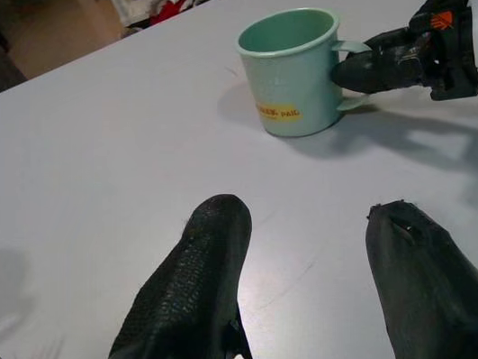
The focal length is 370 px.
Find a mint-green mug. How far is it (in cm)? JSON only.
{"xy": [289, 61], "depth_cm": 27.1}
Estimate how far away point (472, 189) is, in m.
0.248
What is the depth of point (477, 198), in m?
0.242
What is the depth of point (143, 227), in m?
0.279
